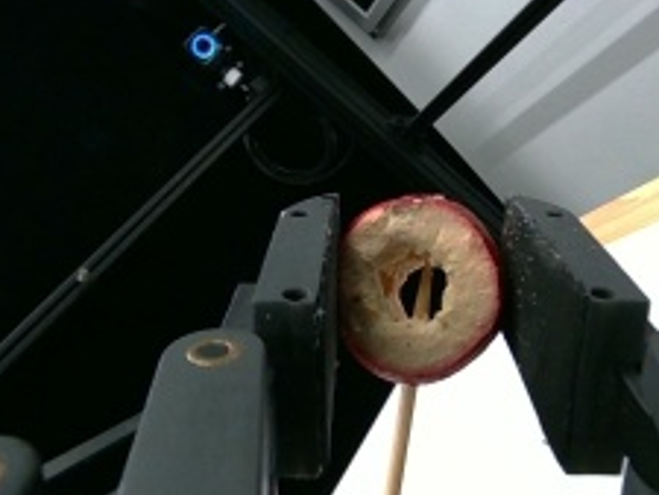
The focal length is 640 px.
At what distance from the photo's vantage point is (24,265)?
123.1 cm

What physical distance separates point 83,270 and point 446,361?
1.226m

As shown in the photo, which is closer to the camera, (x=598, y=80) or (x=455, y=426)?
(x=455, y=426)

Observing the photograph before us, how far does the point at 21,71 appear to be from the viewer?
132.2cm

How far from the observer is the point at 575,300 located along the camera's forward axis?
7.6 centimetres

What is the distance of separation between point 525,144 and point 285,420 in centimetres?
169.1

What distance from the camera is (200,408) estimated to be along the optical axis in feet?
0.205

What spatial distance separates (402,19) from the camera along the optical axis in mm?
1569

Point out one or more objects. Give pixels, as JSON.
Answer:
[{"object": "top fruit", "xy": [420, 288]}]

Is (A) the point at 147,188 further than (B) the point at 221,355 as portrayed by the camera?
Yes

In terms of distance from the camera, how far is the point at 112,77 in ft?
4.594

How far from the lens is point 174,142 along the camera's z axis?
4.667 feet

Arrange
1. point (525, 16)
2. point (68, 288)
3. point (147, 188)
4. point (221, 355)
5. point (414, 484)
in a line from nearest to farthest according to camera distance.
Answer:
point (221, 355)
point (414, 484)
point (525, 16)
point (68, 288)
point (147, 188)

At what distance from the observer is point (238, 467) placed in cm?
5.5

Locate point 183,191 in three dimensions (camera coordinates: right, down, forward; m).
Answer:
(-0.307, -0.119, 1.364)

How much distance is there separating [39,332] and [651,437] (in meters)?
1.231

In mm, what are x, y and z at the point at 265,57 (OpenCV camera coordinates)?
(-146, -439, 1455)

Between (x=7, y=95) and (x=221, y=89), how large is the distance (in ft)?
1.463
